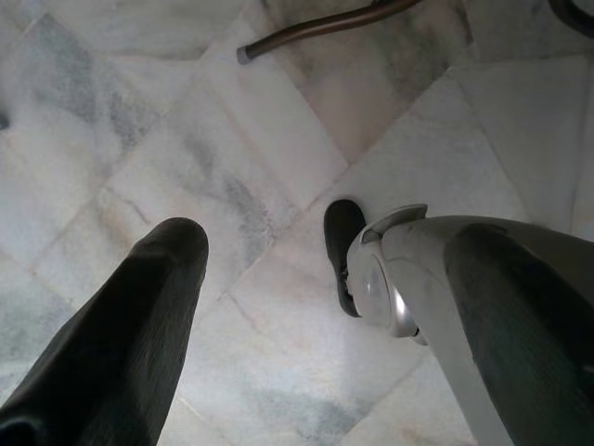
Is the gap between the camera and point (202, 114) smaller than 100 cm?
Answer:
Yes.
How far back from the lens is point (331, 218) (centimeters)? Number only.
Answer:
59.2
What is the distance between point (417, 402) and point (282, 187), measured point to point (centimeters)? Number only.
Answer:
42.1
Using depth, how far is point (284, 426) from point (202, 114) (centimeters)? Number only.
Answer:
53.3
